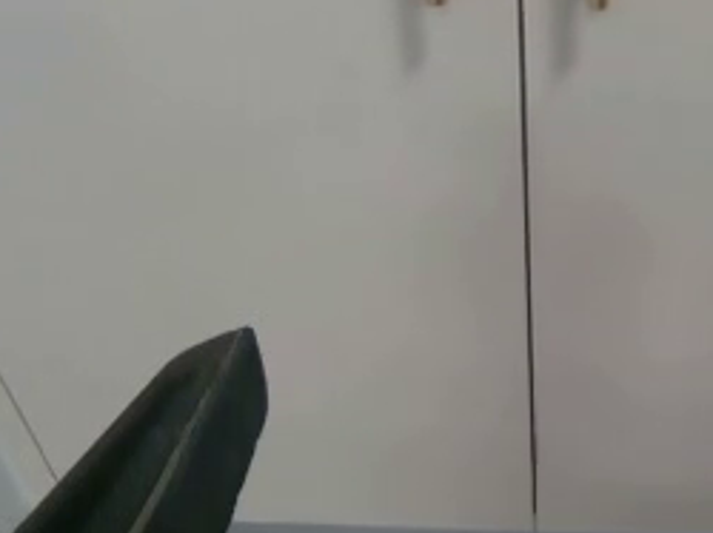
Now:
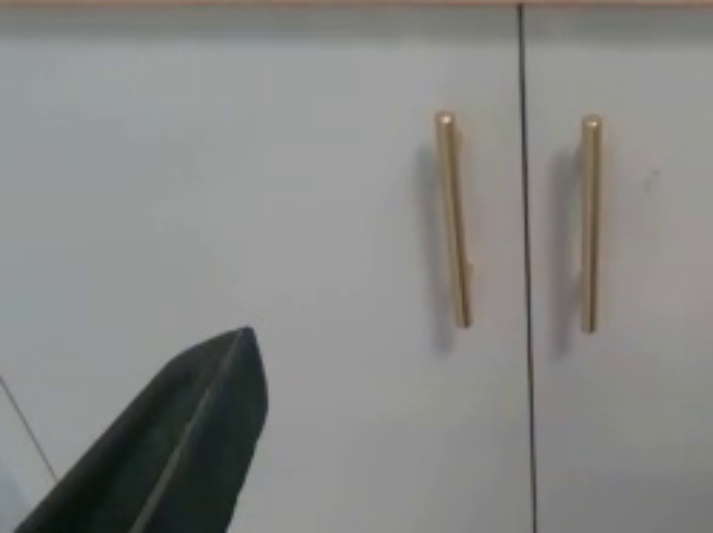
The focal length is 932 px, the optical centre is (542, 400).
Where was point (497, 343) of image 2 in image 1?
[480, 52]
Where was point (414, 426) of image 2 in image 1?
[381, 185]
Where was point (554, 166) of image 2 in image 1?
out of view
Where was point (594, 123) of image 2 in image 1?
out of view
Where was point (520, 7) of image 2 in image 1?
out of view
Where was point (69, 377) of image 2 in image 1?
out of view
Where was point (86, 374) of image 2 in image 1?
out of view
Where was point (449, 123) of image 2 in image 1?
out of view
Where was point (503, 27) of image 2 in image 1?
out of view
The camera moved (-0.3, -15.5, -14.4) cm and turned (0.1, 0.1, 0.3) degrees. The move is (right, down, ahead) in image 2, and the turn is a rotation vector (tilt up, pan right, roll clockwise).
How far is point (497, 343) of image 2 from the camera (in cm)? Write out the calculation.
In image 1: (480, 52)
Lens distortion: small
With the camera's turn undone = (480, 52) rotated by (-0.1, -0.1, -0.3) degrees = (477, 54)
Shift in y = 54 − 343 = -289 px
Pixels from centre = 54 − 400 = -346 px
Depth = (focal length × move down − pixels from centre × move ahead) / shift = (932 × (-15.5) − (-346) × (-14.4)) / (-289) = (-14446 − 4982.4) / (-289) = -19428.4 / (-289) = 67.2 cm
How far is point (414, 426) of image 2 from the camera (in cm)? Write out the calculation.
In image 1: (381, 185)
Lens distortion: small
With the camera's turn undone = (381, 185) rotated by (-0.1, -0.1, -0.3) degrees = (378, 187)
Shift in y = 187 − 426 = -239 px
Pixels from centre = 187 − 400 = -213 px
Depth = (focal length × move down − pixels from centre × move ahead) / shift = (932 × (-15.5) − (-213) × (-14.4)) / (-239) = (-14446 − 3067.2) / (-239) = -17513.2 / (-239) = 73.3 cm
